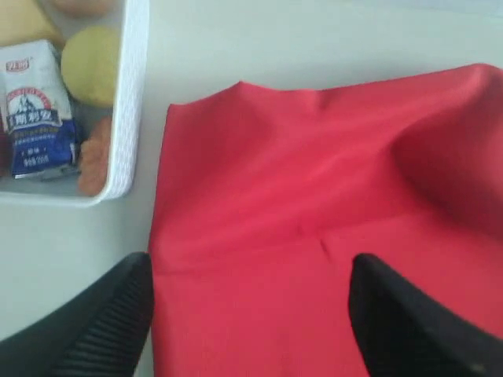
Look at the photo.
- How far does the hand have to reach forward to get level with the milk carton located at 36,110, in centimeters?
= 18.1
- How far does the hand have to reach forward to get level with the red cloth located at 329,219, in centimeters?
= 18.6
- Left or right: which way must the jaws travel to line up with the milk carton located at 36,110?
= left
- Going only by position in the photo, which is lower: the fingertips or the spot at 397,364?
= the spot at 397,364
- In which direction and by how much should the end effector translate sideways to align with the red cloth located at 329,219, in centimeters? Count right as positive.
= 6.7
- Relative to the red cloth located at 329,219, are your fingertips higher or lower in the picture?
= lower
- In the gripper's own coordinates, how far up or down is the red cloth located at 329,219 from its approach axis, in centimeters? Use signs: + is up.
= -7.5
